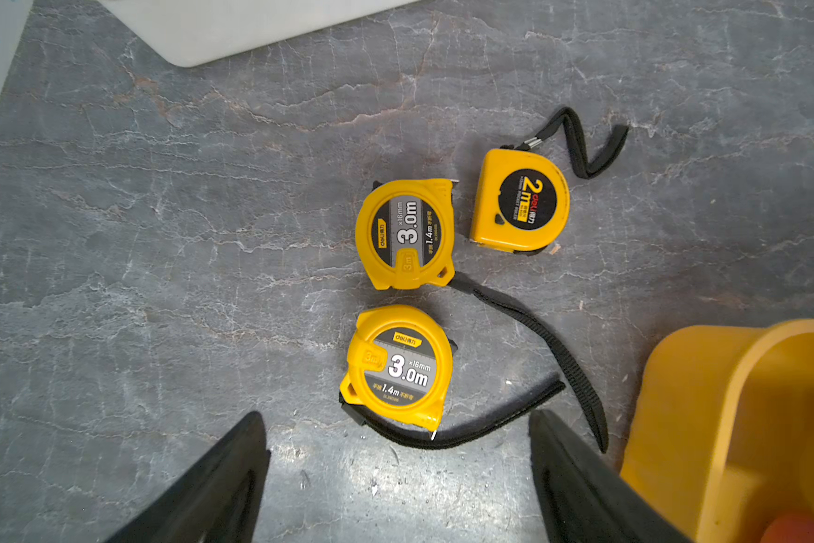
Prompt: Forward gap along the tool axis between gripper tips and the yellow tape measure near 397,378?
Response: 0.063 m

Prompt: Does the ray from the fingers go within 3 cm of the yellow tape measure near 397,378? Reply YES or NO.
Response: NO

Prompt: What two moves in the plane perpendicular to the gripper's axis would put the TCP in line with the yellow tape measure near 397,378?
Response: right 0.002 m; down 0.047 m

